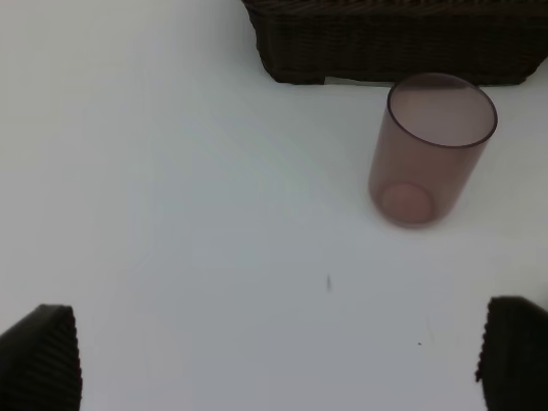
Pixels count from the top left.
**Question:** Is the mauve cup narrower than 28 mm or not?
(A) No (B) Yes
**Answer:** (A)

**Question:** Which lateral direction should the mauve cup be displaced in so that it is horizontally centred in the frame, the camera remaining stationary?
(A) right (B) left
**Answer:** (B)

